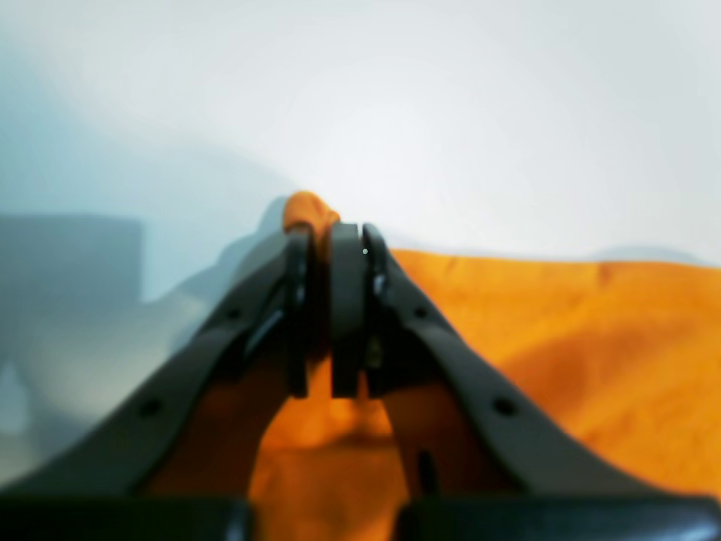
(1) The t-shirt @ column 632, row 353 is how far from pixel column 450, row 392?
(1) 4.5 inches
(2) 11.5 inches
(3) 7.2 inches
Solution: (1)
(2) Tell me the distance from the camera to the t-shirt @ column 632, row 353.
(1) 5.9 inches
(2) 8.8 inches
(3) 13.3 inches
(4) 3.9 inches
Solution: (1)
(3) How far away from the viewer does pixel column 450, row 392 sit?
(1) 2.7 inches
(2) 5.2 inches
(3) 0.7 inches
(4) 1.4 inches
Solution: (1)
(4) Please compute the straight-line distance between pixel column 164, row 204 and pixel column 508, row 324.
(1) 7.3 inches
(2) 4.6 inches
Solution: (2)
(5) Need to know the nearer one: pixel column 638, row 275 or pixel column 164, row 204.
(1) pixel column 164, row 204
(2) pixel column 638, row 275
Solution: (1)
